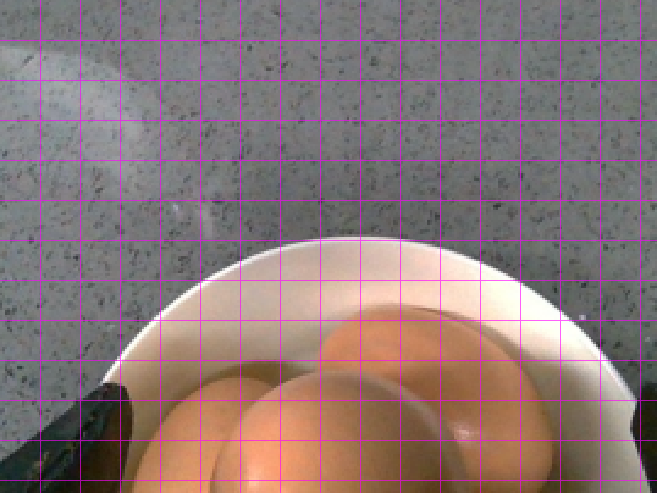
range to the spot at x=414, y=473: 8.3 centimetres.
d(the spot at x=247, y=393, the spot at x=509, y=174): 11.7 centimetres.
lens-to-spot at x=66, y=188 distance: 21.8 centimetres.
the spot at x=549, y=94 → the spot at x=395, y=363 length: 13.6 centimetres.
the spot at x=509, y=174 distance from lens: 20.4 centimetres.
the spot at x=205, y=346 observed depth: 13.8 centimetres.
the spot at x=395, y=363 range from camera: 13.1 centimetres.
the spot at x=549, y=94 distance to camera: 22.1 centimetres.
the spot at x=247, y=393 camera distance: 13.5 centimetres.
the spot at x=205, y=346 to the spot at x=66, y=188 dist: 11.1 centimetres.
